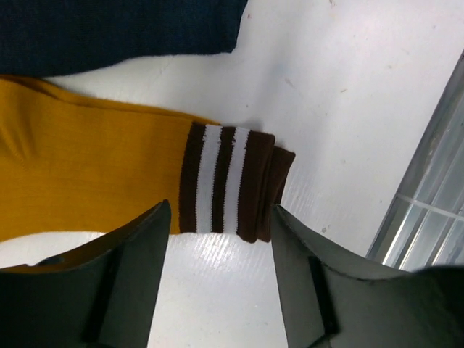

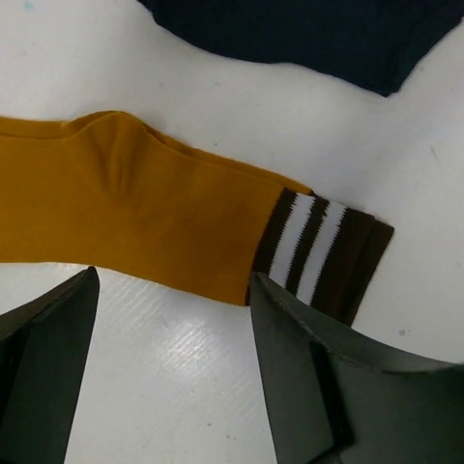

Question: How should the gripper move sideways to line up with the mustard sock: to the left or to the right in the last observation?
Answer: left

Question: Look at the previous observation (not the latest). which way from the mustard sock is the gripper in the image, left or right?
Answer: right

